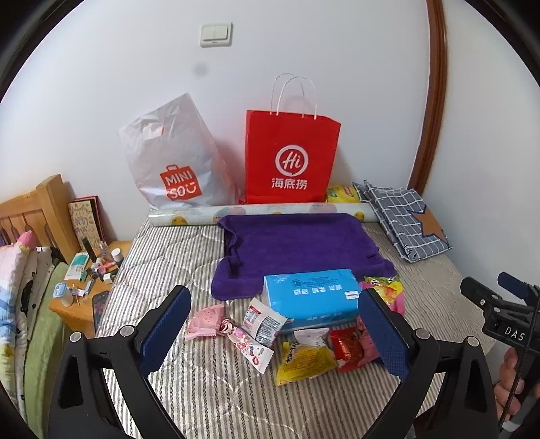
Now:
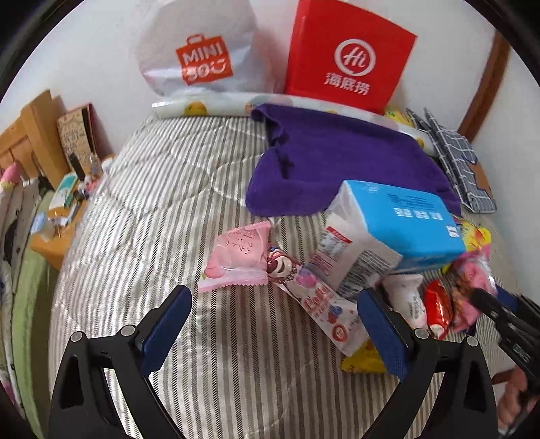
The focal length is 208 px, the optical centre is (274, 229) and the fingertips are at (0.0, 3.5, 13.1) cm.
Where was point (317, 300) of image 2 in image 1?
[244, 344]
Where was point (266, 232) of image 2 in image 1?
[221, 310]
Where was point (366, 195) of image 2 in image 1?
[275, 284]
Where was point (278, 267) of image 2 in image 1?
[225, 328]
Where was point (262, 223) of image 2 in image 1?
[219, 304]
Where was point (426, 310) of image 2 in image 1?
[332, 350]
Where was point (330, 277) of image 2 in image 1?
[251, 332]
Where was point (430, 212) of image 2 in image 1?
[329, 285]
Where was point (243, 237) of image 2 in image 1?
[207, 313]
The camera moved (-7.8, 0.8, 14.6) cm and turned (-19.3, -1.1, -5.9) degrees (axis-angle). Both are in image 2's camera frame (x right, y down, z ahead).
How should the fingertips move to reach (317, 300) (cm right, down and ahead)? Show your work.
Match in image 1: (244, 344)
Lens distortion: too large to triangulate
Depth ≈ 14.1 cm
Right of the camera ≈ 3.1 cm
Down from the camera ≈ 5.1 cm
From the fingertips = (right, down, depth) − fingertips = (3.1, 5.1, 14.1) − (0.0, 3.5, 13.1) = (3.1, 1.6, 1.0) cm
If I closed now, would that point be between the fingertips? maybe
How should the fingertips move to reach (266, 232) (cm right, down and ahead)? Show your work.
Match in image 1: (221, 310)
Lens distortion: too large to triangulate
Depth ≈ 18.0 cm
Right of the camera = (x − centre x) × depth ÷ focal length = (266 − 274) × 18.0 ÷ 208 = -0.7 cm
Down from the camera = (y − centre y) × depth ÷ focal length = (232 − 229) × 18.0 ÷ 208 = 0.3 cm
From the fingertips = (right, down, depth) − fingertips = (-0.7, 0.3, 18.0) − (0.0, 3.5, 13.1) = (-0.7, -3.2, 4.9) cm
If I closed now, would that point be between the fingertips? no
